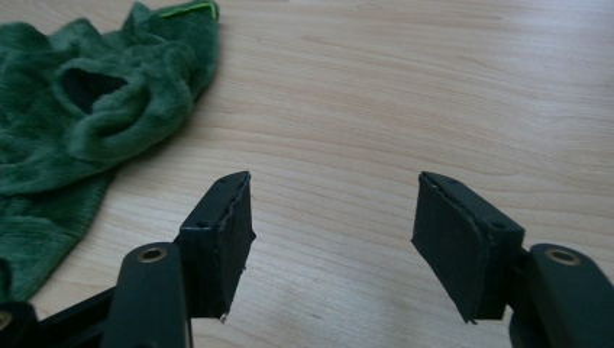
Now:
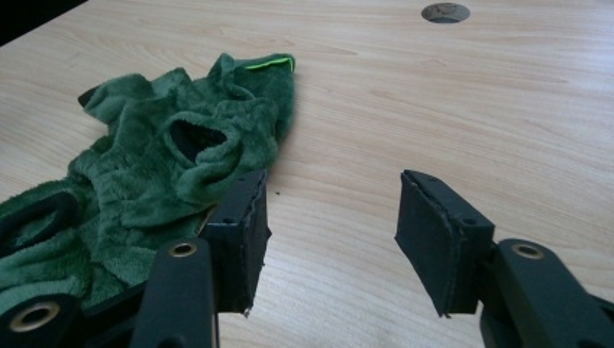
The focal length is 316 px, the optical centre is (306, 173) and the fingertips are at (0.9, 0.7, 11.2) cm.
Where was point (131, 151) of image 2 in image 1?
[12, 108]
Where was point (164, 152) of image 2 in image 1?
[55, 107]
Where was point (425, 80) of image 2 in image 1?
[360, 23]
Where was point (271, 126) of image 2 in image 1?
[182, 69]
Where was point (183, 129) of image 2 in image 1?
[80, 81]
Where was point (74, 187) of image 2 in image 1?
out of view
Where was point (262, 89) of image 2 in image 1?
[179, 36]
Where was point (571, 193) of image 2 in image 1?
[504, 122]
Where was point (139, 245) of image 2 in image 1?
[23, 215]
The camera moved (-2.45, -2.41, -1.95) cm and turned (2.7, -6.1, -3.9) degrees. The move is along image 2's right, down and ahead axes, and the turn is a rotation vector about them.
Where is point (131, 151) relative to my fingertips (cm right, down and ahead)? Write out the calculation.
Same point in image 1: (12, 108)
Lens distortion: small
Corrected for the turn = (12, 108) rotated by (-2.7, 6.1, 3.9) degrees = (76, 111)
Disparity in x = 76 − 131 = -55 px
Pixels from centre = 76 − 306 = -230 px
Depth = (focal length × move right − pixels from centre × move ahead) / disparity = (316 × (-2.45) − (-230) × (-1.95)) / (-55) = (-774.2 − 448.5) / (-55) = -1222.7 / (-55) = 22.2 cm
Right of the camera = (x − centre x) × depth / focal length = (131 − 306) × 22.2 / 316 = -12.3 cm
Down from the camera = (y − centre y) × depth / focal length = (151 − 173) × 22.2 / 316 = -1.5 cm
From the fingertips = (right, down, depth) − fingertips = (-12.3, -1.5, 22.2) − (0.9, 0.7, 11.2) = (-13.2, -2.2, 11.0) cm
Between the fingers? no
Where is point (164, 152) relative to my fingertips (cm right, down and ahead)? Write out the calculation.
Same point in image 1: (55, 107)
Lens distortion: small
Corrected for the turn = (55, 107) rotated by (-2.7, 6.1, 3.9) degrees = (112, 112)
Disparity in x = 112 − 164 = -52 px
Pixels from centre = 112 − 306 = -194 px
Depth = (focal length × move right − pixels from centre × move ahead) / disparity = (316 × (-2.45) − (-194) × (-1.95)) / (-52) = (-774.2 − 378.3) / (-52) = -1152.5 / (-52) = 22.2 cm
Right of the camera = (x − centre x) × depth / focal length = (164 − 306) × 22.2 / 316 = -10.0 cm
Down from the camera = (y − centre y) × depth / focal length = (152 − 173) × 22.2 / 316 = -1.5 cm
From the fingertips = (right, down, depth) − fingertips = (-10.0, -1.5, 22.2) − (0.9, 0.7, 11.2) = (-10.9, -2.2, 11.0) cm
Between the fingers? no
